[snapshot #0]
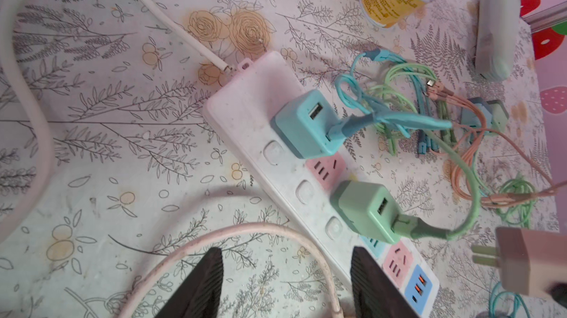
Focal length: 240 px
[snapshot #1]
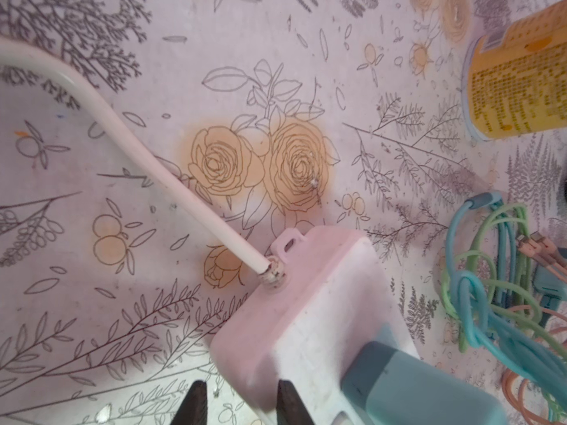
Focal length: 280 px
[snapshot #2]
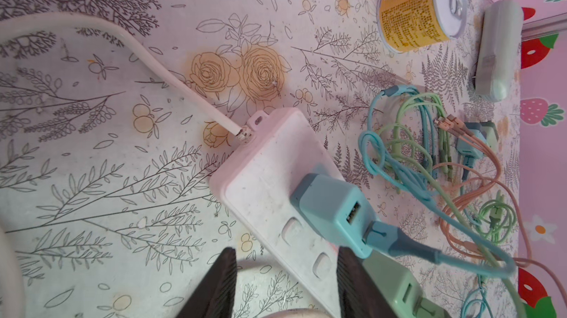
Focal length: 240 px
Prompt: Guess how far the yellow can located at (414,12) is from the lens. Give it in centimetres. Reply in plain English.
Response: Its depth is about 23.8 cm.

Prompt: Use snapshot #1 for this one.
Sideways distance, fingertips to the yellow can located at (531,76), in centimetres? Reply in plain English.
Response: 18.1 cm right, roughly.

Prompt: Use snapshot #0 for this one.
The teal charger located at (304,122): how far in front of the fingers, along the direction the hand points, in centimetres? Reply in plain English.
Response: 7.7 cm along the approach axis.

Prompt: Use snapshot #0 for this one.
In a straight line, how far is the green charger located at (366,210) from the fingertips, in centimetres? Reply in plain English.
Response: That's about 9.7 cm.

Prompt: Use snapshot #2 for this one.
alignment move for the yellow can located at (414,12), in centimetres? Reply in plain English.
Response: Correction is 13.0 cm right and 7.5 cm up.

